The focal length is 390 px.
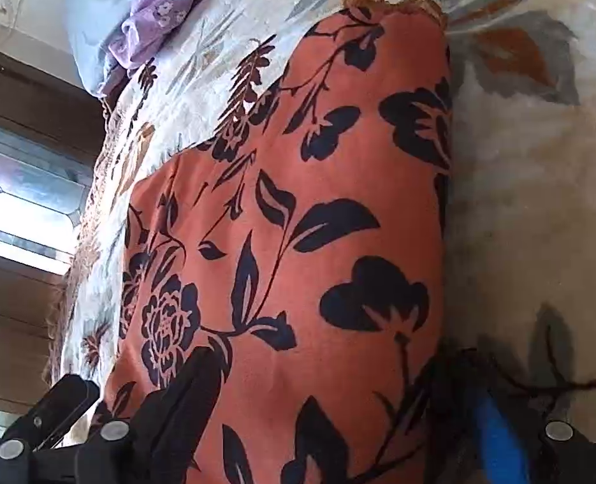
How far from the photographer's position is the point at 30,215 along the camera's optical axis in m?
0.951

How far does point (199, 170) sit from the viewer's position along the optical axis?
0.239 m

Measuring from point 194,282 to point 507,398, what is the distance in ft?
0.494

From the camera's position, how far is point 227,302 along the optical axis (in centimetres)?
15.7

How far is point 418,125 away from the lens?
11.8 centimetres

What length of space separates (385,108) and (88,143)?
3.989ft

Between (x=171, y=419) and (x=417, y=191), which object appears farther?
(x=417, y=191)

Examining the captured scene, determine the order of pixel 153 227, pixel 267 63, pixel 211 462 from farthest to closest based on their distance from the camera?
pixel 267 63 → pixel 153 227 → pixel 211 462

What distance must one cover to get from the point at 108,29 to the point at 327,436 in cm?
81.0

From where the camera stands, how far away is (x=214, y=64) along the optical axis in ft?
1.354

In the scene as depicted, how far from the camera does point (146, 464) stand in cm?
6.9

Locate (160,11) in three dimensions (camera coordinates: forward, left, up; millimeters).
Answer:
(501, 218, 349)

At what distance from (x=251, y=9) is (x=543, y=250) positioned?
17.32 inches

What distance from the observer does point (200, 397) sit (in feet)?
0.323

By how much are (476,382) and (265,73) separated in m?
0.299

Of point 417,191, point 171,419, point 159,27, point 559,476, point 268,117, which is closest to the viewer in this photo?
point 559,476

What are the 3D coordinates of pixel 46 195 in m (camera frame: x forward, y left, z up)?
(0.992, 0.753, 0.138)

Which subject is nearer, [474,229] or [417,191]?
[417,191]

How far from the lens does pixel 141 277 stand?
24.8 cm

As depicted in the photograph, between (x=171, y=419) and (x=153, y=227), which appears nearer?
(x=171, y=419)

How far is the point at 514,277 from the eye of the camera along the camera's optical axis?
122mm

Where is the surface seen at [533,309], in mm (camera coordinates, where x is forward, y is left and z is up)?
(113, -78, -23)

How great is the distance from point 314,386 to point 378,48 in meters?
0.120
